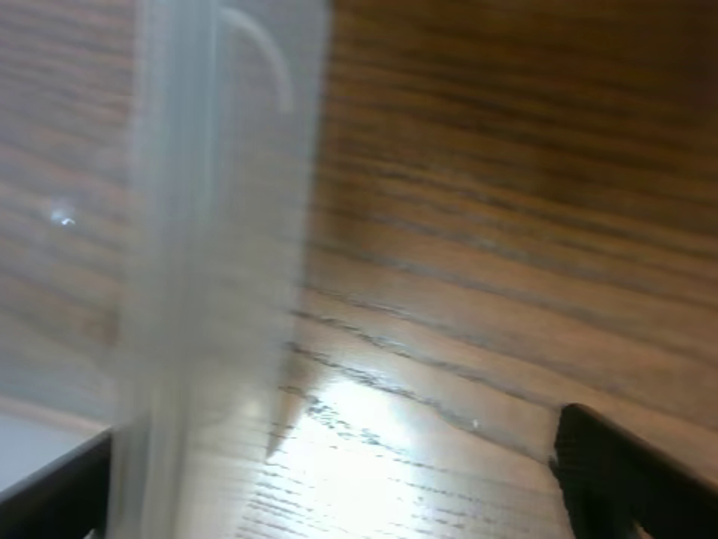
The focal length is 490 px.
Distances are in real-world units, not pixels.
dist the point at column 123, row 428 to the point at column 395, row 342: 11 cm
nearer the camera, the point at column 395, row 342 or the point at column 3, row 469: the point at column 395, row 342
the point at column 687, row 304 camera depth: 14 cm
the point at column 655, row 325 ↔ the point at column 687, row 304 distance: 1 cm
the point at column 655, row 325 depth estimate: 14 cm
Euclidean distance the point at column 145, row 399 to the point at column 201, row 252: 6 cm
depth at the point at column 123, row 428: 18 cm
